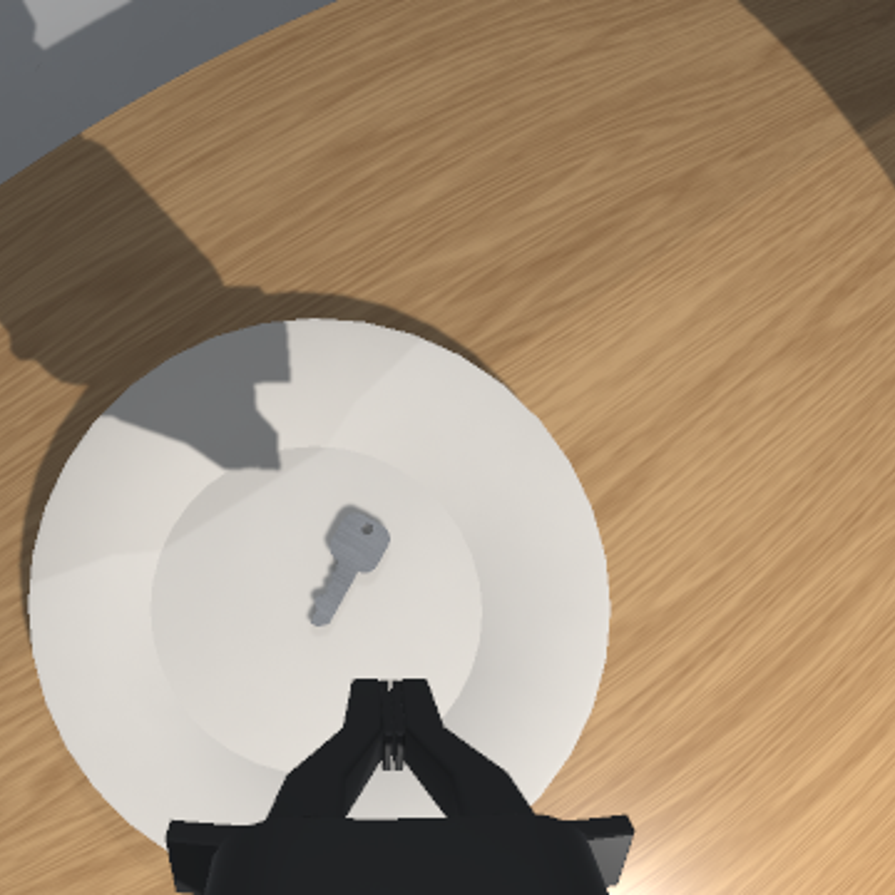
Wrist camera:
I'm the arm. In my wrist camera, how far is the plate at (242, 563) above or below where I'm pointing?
Up by 0.005 m.

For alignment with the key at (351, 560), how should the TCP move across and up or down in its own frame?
Left by 0.010 m, up by 0.007 m.

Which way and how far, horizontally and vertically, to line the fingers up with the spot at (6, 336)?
Left by 0.157 m, up by 0.088 m.

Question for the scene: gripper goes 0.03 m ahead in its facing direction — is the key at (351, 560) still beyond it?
Yes.

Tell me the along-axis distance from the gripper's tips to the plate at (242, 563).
About 0.081 m.

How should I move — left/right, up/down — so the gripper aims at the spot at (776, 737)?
Right by 0.169 m, down by 0.072 m.

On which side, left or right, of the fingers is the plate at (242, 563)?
Left.

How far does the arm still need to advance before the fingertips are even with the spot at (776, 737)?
About 0.055 m.

